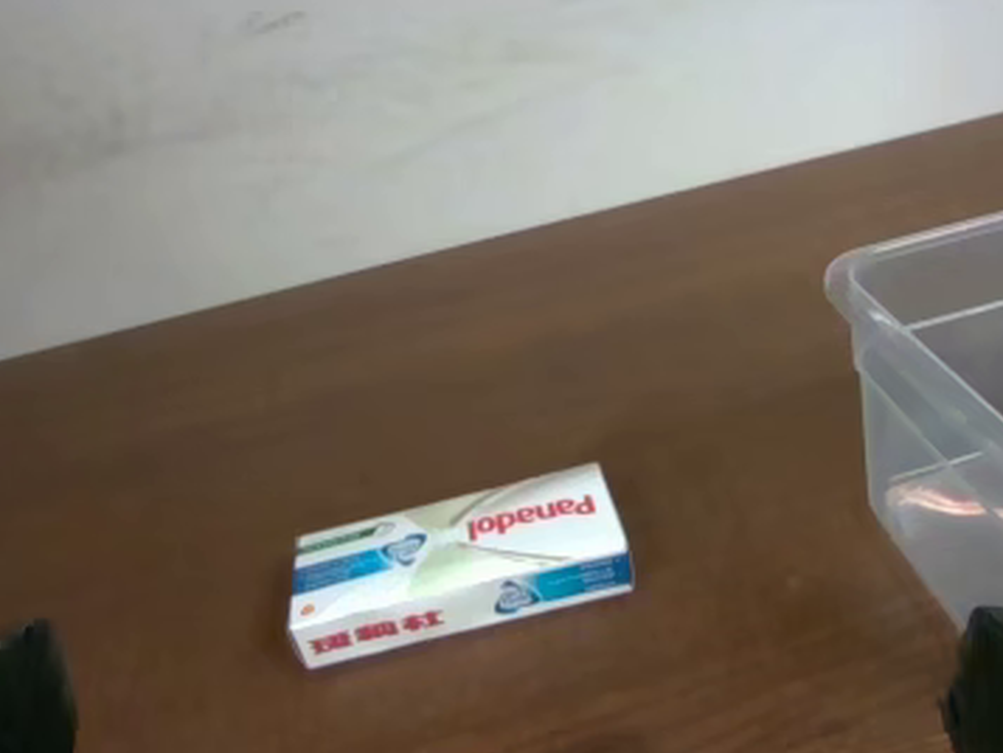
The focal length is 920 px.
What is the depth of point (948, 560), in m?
0.289
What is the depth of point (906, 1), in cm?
60.4
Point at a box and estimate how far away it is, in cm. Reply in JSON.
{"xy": [507, 552], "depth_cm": 32.6}
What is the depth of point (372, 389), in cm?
49.7
